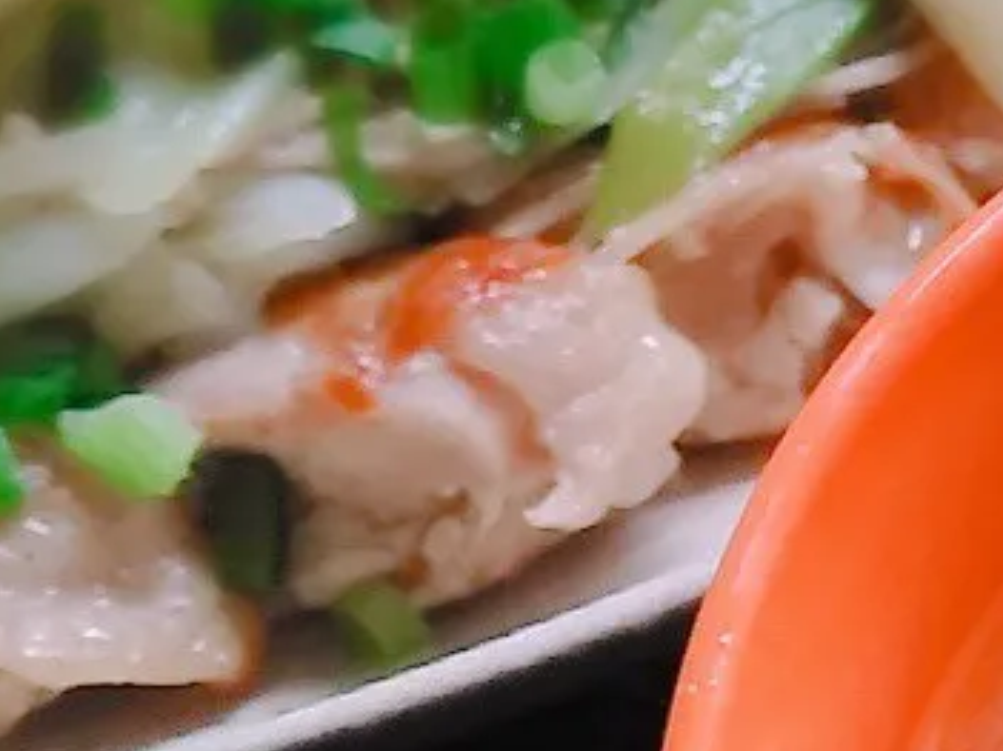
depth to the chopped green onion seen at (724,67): 15.2 inches
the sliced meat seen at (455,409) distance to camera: 14.1 inches
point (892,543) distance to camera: 12.1 inches
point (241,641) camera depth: 14.2 inches
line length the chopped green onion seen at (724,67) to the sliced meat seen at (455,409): 1.9 inches
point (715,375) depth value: 14.8 inches
